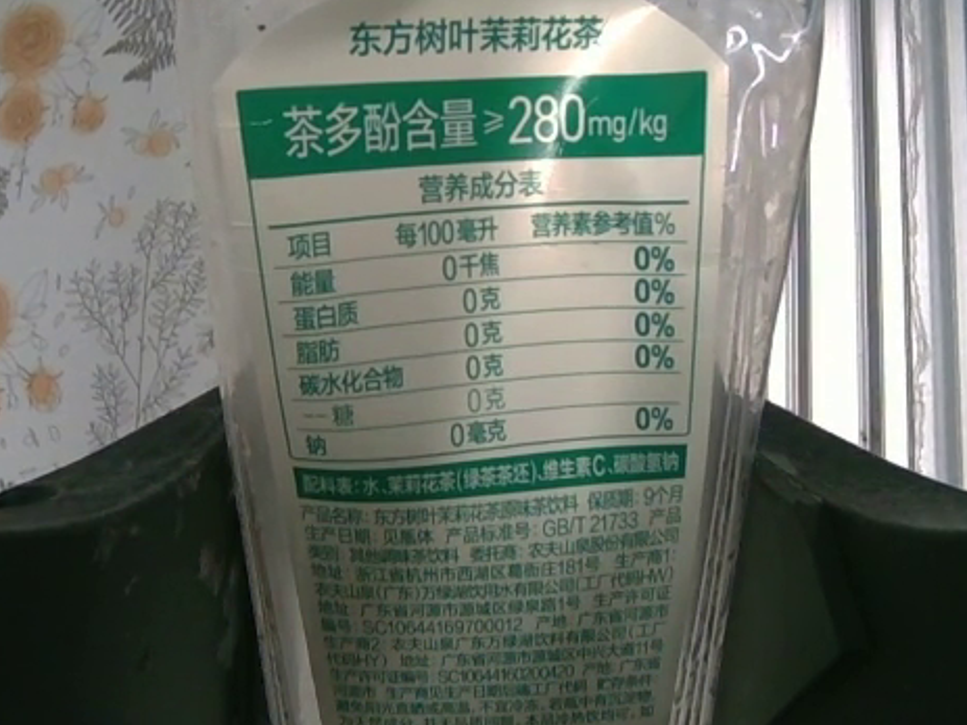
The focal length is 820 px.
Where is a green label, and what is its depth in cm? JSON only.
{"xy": [418, 124], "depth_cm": 6.8}
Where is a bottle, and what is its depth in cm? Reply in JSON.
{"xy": [498, 36], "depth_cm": 6.7}
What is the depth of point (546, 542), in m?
0.079
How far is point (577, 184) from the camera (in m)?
0.070
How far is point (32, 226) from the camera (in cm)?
41.4
